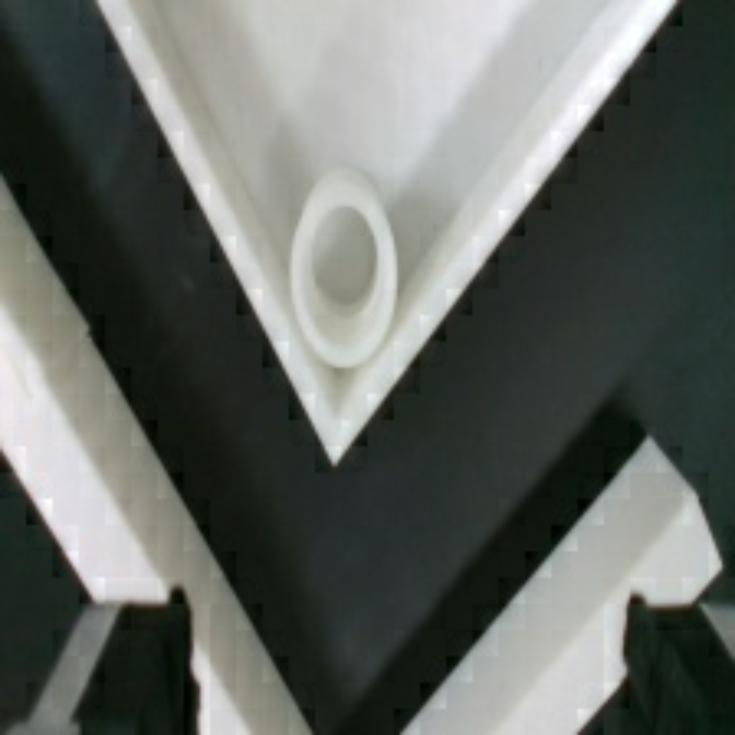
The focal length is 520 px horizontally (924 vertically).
Operator: Is the spot at pixel (684, 31) nearer than 24 centimetres to the camera or not? Write 1 for yes and 0 for no.
Robot: 1
Operator: Tell me the distance from the camera to the spot at pixel (67, 77).
Robot: ~17.6 centimetres
Operator: Work out whether the spot at pixel (70, 447) or the spot at pixel (18, 549) is the more distant one.
Robot: The spot at pixel (18, 549)
Operator: how far away is the round socket seen at (342, 273) from the camera in this shot
Robot: ~18.7 centimetres
Operator: Could you estimate how far the spot at pixel (90, 195) is from the camera?
Robot: ~18.3 centimetres
Operator: From where this photo was taken, how far away is the spot at pixel (352, 155)?
Robot: ~18.5 centimetres
Operator: Say the depth of the spot at pixel (602, 287).
Robot: ~19.6 centimetres
Operator: need distance the spot at pixel (67, 77) to the round socket seen at (342, 273)
Robot: ~10.0 centimetres
